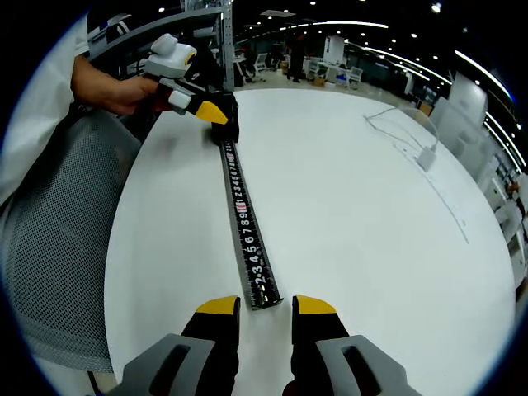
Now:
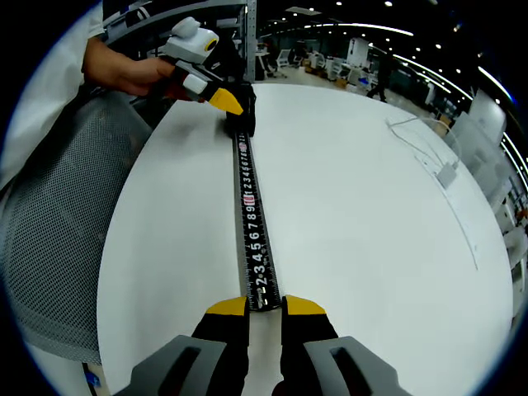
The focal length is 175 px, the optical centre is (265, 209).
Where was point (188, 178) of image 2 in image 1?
[181, 187]
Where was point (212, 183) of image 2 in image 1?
[204, 189]
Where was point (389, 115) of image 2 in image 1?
[368, 109]
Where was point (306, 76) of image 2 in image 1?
[284, 78]
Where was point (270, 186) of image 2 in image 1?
[258, 187]
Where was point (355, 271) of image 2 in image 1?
[345, 255]
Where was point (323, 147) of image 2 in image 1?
[305, 146]
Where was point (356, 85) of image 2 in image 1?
[335, 82]
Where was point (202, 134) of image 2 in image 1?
[190, 144]
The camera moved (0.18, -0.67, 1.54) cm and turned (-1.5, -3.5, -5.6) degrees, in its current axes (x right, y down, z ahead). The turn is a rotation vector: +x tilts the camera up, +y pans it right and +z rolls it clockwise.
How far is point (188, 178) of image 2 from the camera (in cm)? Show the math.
In image 1: (181, 187)
Lens distortion: too large to triangulate
Depth ≈ 19.4 cm
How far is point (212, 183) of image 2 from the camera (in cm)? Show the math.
In image 1: (204, 189)
Lens distortion: small
Corrected for the turn = (204, 189) rotated by (1.5, 3.5, 5.6) degrees = (218, 180)
Shift in x = 218 − 212 = 6 px, too small to triangulate
Depth ≈ 19.1 cm
